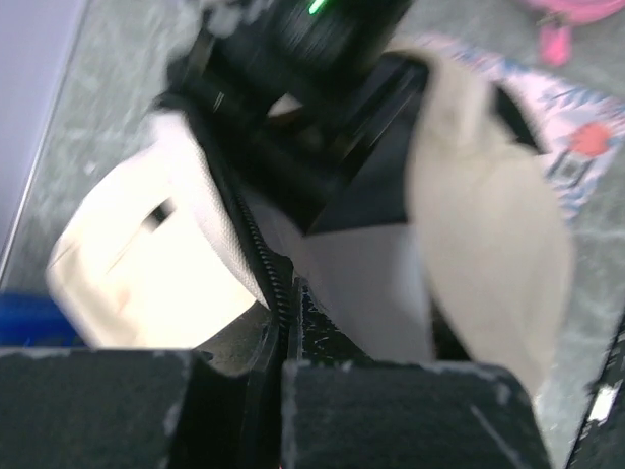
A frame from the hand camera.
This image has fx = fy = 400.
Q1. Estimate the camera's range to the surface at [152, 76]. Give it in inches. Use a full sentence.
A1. The surface at [152, 76] has a depth from the camera of 20.2 in.

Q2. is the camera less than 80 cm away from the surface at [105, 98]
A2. yes

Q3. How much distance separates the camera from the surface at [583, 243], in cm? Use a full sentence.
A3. The z-distance from the camera to the surface at [583, 243] is 33.4 cm.

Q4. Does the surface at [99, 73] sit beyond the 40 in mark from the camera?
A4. no

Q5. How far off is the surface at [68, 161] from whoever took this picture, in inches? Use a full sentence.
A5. Looking through the camera, the surface at [68, 161] is about 21.7 in away.

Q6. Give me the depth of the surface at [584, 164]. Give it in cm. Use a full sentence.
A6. The surface at [584, 164] is at a depth of 31.7 cm.

